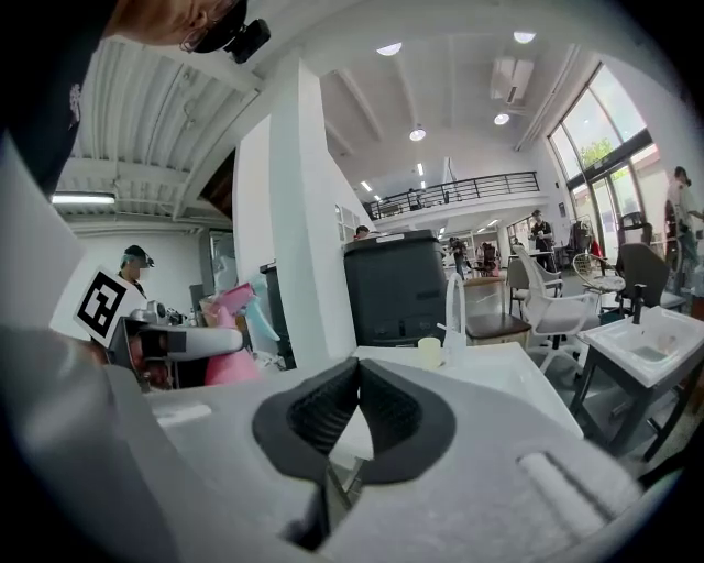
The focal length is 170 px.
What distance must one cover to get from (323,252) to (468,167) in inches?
254.45

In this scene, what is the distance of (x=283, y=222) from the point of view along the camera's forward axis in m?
0.647

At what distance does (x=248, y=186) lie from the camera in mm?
1278

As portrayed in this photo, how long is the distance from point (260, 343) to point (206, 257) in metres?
1.460

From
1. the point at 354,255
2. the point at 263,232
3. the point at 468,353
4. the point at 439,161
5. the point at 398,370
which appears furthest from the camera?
the point at 439,161

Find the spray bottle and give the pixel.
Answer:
[233,368]

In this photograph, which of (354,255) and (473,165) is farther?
(473,165)

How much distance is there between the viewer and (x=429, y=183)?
5414mm

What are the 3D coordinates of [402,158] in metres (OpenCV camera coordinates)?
(1.650, -4.175, 4.947)

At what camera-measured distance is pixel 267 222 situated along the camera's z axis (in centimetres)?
144.1

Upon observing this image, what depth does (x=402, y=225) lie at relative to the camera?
5312 mm

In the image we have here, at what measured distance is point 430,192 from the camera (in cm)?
514.8

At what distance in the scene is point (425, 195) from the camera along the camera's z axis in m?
5.357

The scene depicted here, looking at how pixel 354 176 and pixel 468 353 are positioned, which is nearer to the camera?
pixel 468 353

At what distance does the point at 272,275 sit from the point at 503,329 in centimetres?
157.0

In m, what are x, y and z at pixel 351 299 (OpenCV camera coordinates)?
(-0.017, 0.115, 0.897)

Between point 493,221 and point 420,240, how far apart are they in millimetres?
6387

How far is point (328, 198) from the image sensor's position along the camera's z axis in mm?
756
